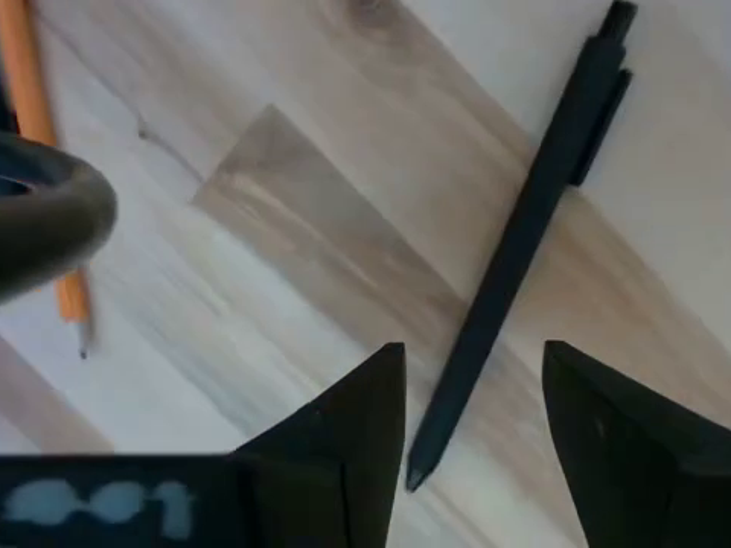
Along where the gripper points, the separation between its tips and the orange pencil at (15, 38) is 0.060 meters.
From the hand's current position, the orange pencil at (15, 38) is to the left.
